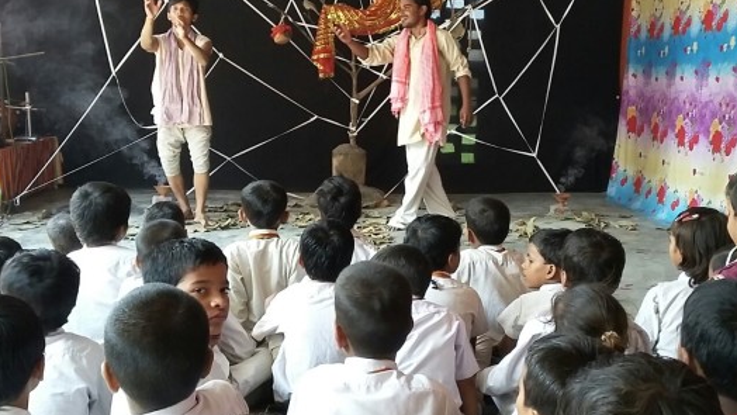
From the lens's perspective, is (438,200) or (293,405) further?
(438,200)

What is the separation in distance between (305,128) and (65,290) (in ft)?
15.0

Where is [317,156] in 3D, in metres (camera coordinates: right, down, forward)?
(-0.38, -0.38, 6.30)

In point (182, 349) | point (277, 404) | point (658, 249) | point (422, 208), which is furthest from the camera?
point (422, 208)

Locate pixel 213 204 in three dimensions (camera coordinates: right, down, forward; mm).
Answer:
(-1021, -19, 5601)

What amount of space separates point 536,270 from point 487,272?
19 centimetres

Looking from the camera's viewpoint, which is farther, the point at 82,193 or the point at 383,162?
the point at 383,162

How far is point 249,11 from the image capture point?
240 inches

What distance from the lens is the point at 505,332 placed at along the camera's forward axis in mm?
2382

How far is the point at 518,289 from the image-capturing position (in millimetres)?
2601

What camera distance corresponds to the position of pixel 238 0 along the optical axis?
19.9 ft

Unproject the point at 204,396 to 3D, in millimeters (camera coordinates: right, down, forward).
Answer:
(-256, 294, 1338)

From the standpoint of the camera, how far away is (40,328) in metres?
1.40

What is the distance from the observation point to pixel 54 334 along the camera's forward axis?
1.72 m

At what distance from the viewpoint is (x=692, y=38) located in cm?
498

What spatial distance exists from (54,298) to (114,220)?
72 centimetres

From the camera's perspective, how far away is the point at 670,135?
531 cm

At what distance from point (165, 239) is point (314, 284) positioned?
431 mm

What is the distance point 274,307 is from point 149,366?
34.5 inches

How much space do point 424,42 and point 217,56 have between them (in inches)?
78.6

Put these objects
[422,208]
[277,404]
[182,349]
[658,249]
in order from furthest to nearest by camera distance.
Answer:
[422,208]
[658,249]
[277,404]
[182,349]

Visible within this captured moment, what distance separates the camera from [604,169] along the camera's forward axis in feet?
21.0

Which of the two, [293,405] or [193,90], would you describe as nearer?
[293,405]
